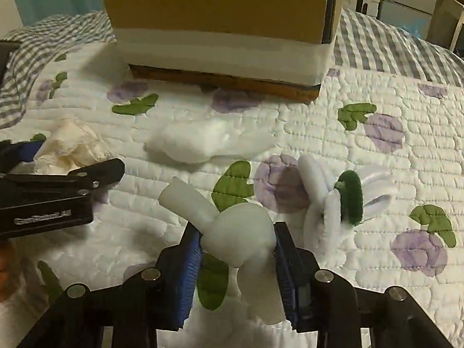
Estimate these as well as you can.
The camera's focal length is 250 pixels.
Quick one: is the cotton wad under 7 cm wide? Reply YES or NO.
YES
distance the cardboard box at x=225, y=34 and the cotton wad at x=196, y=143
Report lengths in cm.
~9.2 cm
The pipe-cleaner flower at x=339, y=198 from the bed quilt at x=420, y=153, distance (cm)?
~11.9 cm
